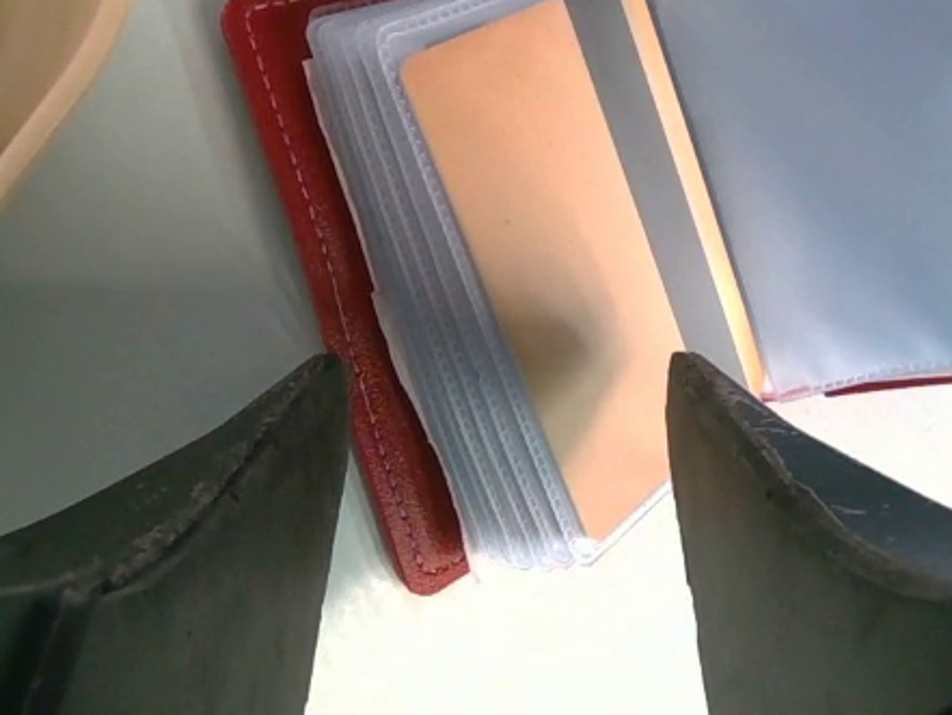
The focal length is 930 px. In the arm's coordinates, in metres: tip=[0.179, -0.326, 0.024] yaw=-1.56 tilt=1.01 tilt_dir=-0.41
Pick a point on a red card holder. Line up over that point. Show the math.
Red card holder: at (270, 11)
Going straight down, the gripper lands at: (504, 375)
Error right in the picture ~ -0.034 m
Error up in the picture ~ 0.057 m
Picture right, in the arm's axes = (cos(yaw), sin(yaw)) = (cos(-1.56), sin(-1.56)) = (0.011, -1.000)
Picture up, in the arm's axes = (-sin(yaw), cos(yaw)) = (1.000, 0.011)
Move = error right * picture right + error up * picture up = -0.034 * (0.011, -1.000) + 0.057 * (1.000, 0.011) = (0.057, 0.035) m
Goal = tip + move = (0.179, -0.326) + (0.057, 0.035) = (0.236, -0.291) m
Distance to move = sqrt(0.057**2 + 0.035**2) = 0.067 m
Lined up before moving (within 0.02 m)? 0.067 >= 0.02, so no
